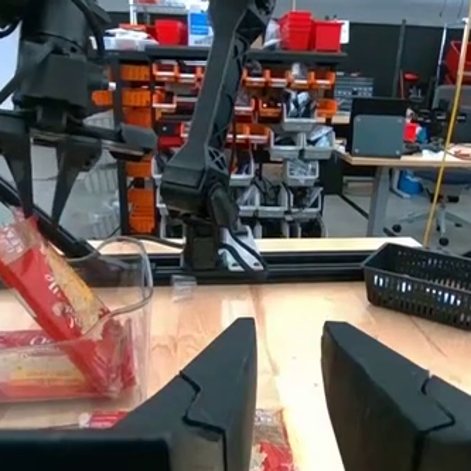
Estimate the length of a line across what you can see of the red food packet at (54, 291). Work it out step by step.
Physical size: about 17.3 cm
Endpoints: (2, 227), (132, 387)
Size in the image = sqrt((132 - 2)^2 + (387 - 227)^2) = 206 px
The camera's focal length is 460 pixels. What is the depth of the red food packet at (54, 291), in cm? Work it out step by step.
Distance = focal length * physical size / size in the image = 460 * 17.3 / 206 = 38.6 cm
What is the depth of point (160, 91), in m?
2.220
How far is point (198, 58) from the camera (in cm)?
207.4
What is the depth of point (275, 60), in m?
2.046
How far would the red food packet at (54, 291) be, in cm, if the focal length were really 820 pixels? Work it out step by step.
Distance = focal length * physical size / size in the image = 820 * 17.3 / 206 = 68.9 cm
